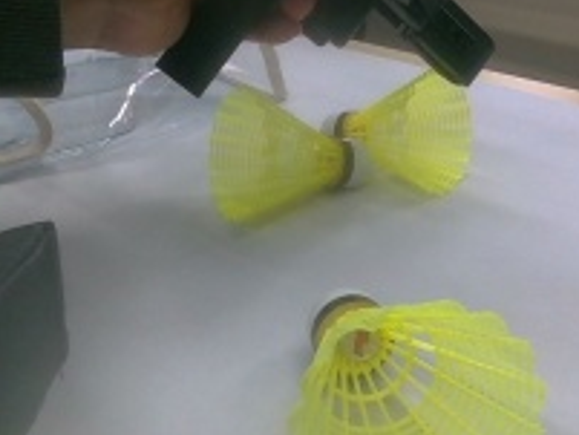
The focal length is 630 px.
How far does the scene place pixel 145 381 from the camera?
0.21 meters

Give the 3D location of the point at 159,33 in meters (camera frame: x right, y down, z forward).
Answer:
(-0.051, -0.073, 0.246)

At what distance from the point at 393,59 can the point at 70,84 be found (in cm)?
28.7

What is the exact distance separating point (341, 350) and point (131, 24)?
14.3 cm

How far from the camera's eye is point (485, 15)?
1.67 metres

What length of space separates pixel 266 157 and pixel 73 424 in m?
0.14

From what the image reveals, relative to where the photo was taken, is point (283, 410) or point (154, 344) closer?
point (283, 410)

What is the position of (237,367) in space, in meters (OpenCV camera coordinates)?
(-0.018, 0.051, 0.213)

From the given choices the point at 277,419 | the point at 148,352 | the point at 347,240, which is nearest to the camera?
the point at 277,419

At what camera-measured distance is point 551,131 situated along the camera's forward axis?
1.307 ft

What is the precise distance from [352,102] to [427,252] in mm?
200

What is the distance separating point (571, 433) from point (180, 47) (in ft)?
0.67

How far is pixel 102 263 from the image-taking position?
0.27 metres

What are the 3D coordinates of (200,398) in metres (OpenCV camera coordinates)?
(-0.028, 0.058, 0.200)

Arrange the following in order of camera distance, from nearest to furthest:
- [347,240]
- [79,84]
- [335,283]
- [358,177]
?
[335,283] < [347,240] < [358,177] < [79,84]

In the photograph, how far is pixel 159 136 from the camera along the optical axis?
39.4 cm

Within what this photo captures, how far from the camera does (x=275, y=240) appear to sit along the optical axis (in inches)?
11.22

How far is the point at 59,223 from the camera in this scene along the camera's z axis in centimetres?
30.1

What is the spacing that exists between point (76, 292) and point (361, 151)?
0.510 ft

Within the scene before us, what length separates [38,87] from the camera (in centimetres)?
21.1

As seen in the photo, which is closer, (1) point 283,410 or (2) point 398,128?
(1) point 283,410

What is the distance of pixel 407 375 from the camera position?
0.654ft

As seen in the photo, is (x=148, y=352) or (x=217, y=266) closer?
(x=148, y=352)
